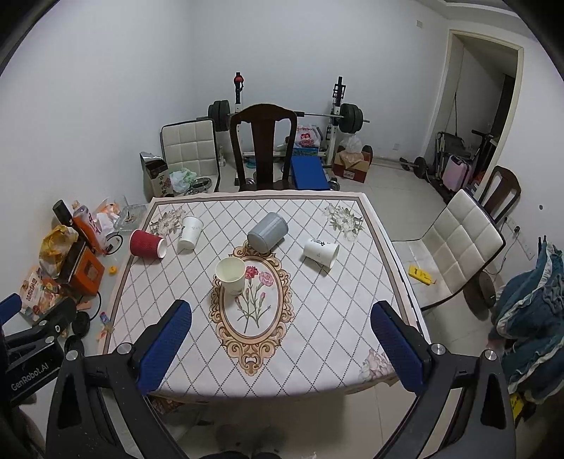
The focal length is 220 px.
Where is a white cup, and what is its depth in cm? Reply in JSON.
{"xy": [230, 270], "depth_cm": 51.1}
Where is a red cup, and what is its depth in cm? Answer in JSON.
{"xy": [143, 244], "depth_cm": 56.7}
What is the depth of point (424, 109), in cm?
205.8
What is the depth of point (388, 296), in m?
0.555
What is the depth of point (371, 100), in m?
2.029
